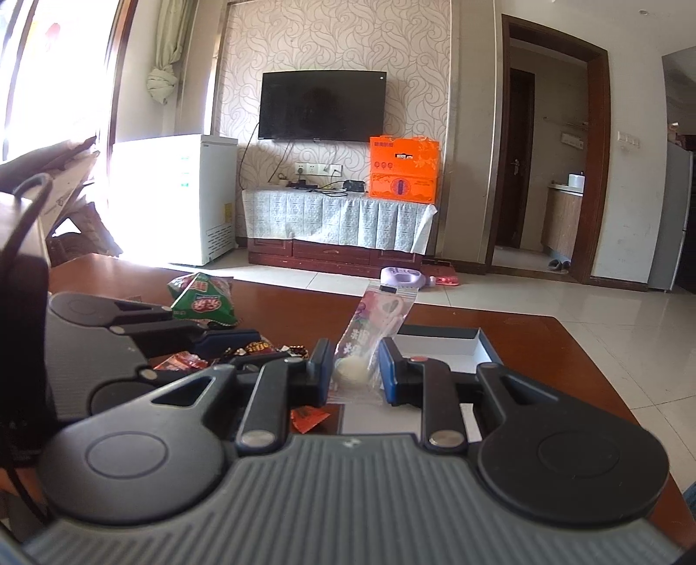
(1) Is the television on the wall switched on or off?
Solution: It looks switched off
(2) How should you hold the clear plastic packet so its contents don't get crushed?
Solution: Grip it gently by the wrapper
(3) In this picture, how far from the camera is the box located at (479, 348)?
Solution: I'd say 40 cm.
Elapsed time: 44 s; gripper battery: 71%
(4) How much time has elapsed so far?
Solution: So far, 44 seconds have elapsed.
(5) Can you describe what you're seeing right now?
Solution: A gripper holds a clear plastic packet over a brown table with other wrapped items and a white box on it, in a room with a wall-mounted TV, a white appliance and an orange box on a cloth-covered stand.
